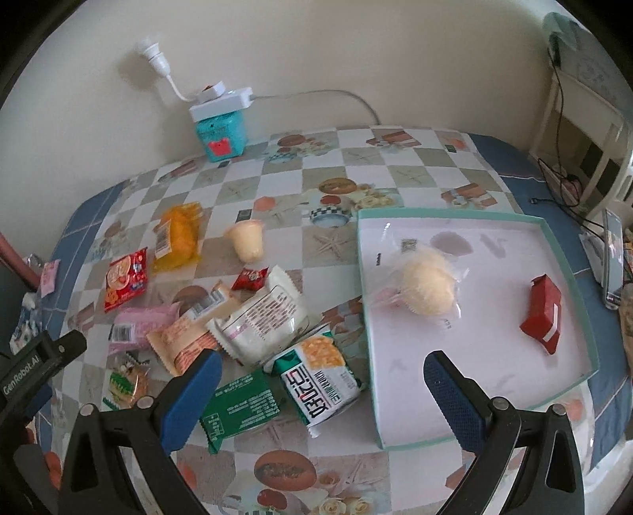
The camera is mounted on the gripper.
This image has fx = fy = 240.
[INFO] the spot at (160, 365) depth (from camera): 209mm
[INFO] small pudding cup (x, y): (248, 241)
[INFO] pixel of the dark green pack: (241, 408)
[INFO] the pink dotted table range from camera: no pink dotted table in this image
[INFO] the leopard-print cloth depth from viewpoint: no leopard-print cloth in this image
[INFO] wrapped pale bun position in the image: (425, 283)
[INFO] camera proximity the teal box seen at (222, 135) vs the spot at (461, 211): the spot at (461, 211)
